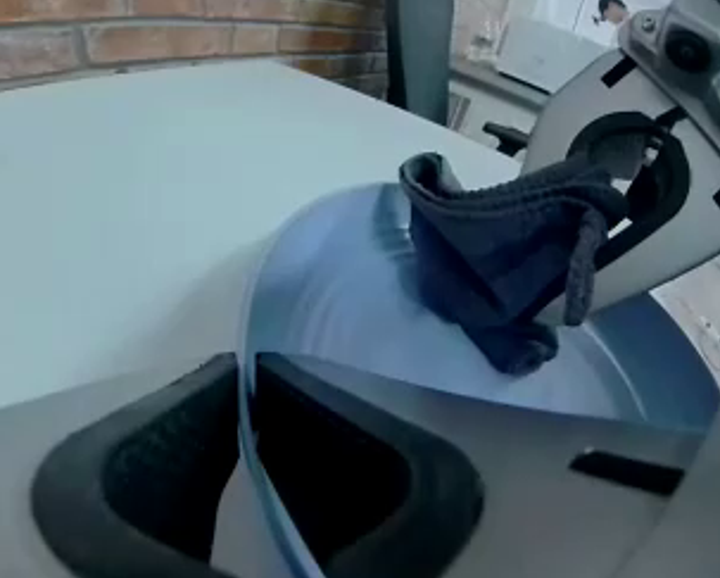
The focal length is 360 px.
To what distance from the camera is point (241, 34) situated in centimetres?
44.0

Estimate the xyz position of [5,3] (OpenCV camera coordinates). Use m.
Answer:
(-0.320, -0.253, 0.153)

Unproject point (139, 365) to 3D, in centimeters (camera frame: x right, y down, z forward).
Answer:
(-8.8, 3.7, 13.4)

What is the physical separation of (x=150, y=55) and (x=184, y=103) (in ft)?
0.438

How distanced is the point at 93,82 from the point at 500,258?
42.8cm

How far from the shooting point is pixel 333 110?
1.326ft

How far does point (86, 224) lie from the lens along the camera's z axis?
0.160 metres

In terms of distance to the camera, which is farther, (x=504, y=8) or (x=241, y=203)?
(x=504, y=8)

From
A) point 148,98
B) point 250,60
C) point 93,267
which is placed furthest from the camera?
point 250,60

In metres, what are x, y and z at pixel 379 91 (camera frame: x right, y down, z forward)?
(0.086, -0.583, 1.003)

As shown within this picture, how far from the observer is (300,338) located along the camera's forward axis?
0.164 meters

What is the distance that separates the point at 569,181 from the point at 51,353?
208mm

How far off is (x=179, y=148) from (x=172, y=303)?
156 millimetres

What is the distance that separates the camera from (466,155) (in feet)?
1.373

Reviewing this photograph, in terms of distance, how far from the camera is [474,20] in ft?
4.912

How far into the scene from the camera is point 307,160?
0.290 m

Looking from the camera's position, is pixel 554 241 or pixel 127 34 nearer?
pixel 554 241

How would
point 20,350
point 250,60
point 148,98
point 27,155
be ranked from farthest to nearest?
point 250,60 > point 148,98 > point 27,155 > point 20,350

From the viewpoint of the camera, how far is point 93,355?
0.122 metres

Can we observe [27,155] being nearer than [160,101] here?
Yes

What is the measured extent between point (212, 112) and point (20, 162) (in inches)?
7.65

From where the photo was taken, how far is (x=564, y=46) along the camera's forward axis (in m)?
1.165

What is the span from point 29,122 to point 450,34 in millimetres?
1046
